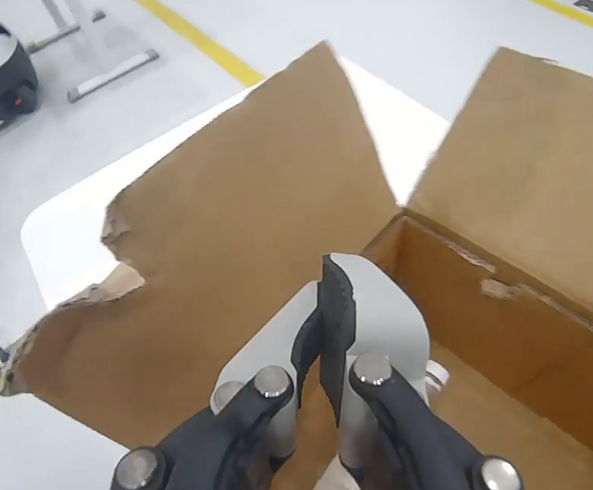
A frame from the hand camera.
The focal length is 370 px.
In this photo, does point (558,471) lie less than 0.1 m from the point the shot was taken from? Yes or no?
no

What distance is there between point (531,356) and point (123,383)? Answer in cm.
Best guess: 27.2 cm.

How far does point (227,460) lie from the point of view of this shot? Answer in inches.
About 2.7 in from the camera.

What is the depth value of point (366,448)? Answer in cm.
Depth: 8.1 cm.

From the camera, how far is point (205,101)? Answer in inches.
I'd say 67.3 in.

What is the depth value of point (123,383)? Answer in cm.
Approximately 16.2 cm.

